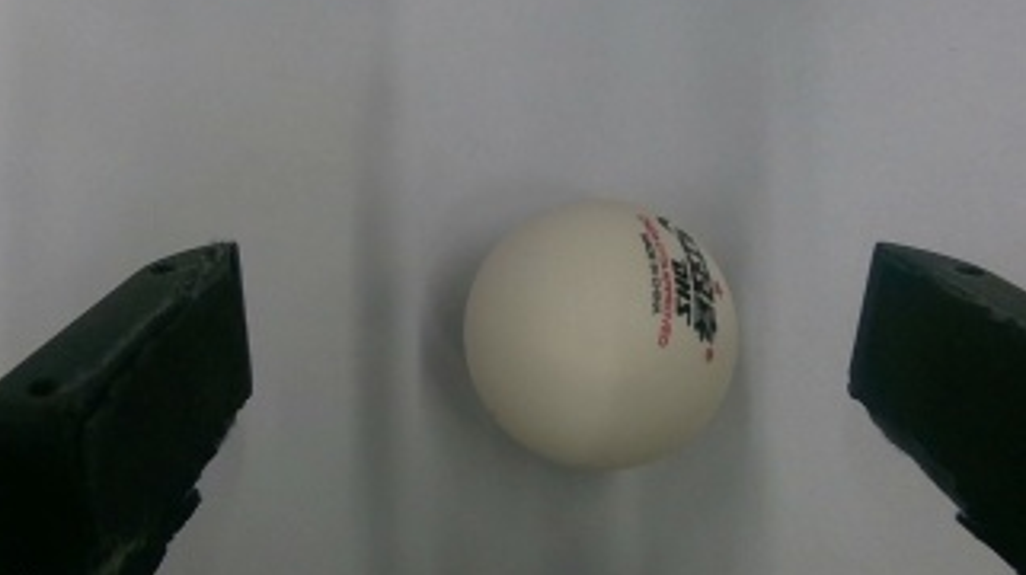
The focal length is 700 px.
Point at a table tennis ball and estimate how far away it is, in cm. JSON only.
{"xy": [599, 311], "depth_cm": 9.1}
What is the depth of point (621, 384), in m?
0.092
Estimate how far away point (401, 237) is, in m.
0.132
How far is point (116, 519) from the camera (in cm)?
6.4
